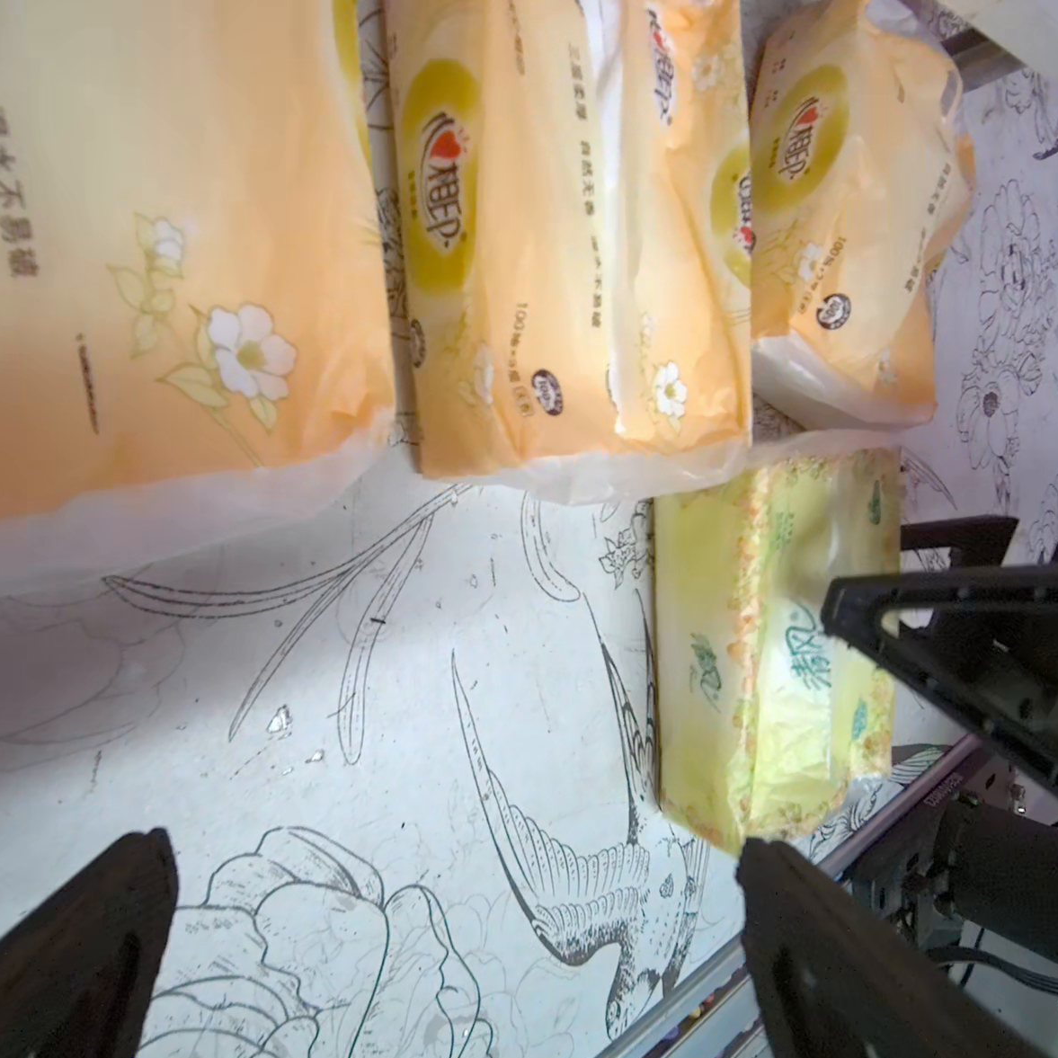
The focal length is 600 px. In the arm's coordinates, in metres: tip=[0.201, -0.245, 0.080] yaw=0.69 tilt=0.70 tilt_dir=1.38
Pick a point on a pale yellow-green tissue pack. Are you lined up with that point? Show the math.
Pale yellow-green tissue pack: at (777, 706)
Going straight down, the gripper lands at: (309, 730)
Offset right in the image ≈ 0.146 m
Offset up in the image ≈ -0.010 m (as if seen from straight overhead; perspective puts the point's pixel above the landing spot)
Image right, in the arm's axes = (cos(yaw), sin(yaw)) = (cos(0.69), sin(0.69)) = (0.771, 0.637)
Image up, in the arm's axes = (-sin(yaw), cos(yaw)) = (-0.637, 0.771)
Move = offset right × image right + offset up × image up = 0.146 × (0.771, 0.637) + (-0.010) × (-0.637, 0.771) = (0.119, 0.085) m
Target = tip + move = (0.201, -0.245) + (0.119, 0.085) = (0.320, -0.160) m
Length of the move = √(0.119² + 0.085²) = 0.146 m
Lined up (within 0.02 m)? 0.146 ≥ 0.02, so no
